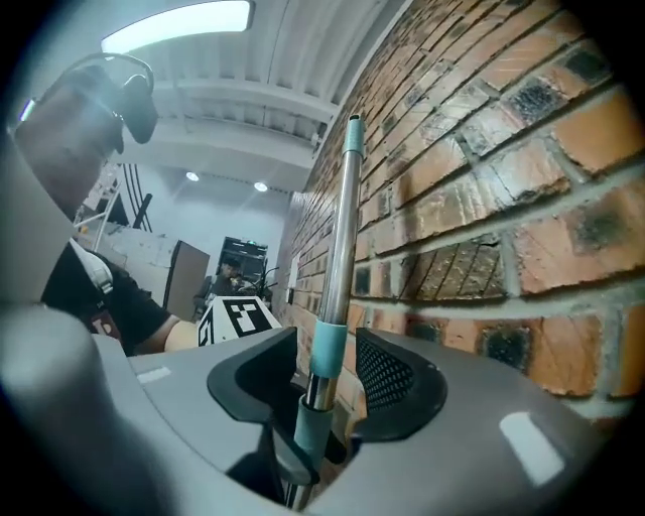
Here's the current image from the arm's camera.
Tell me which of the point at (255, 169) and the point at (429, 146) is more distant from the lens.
point at (255, 169)
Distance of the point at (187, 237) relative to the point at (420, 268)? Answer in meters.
5.45
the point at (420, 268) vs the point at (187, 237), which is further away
point at (187, 237)
